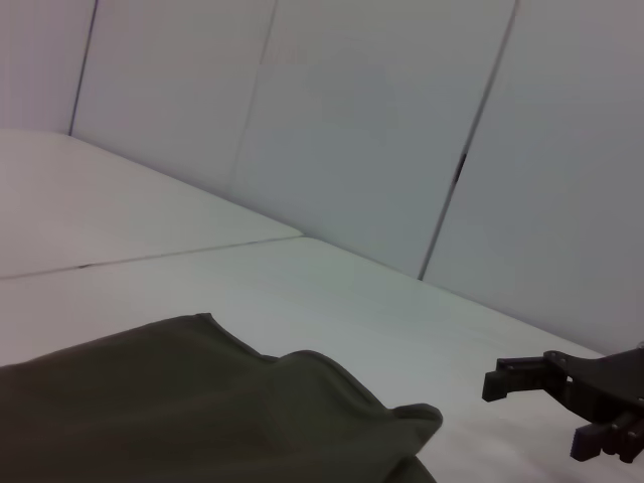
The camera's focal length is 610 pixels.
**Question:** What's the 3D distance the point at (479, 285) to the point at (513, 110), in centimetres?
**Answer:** 24.3

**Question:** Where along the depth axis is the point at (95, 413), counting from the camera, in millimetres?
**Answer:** 354

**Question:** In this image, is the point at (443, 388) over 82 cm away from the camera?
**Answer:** no

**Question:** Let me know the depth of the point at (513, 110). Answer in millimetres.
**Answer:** 817

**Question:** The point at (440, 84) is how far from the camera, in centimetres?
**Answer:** 85.6

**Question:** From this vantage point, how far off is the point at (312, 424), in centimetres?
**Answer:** 40.6

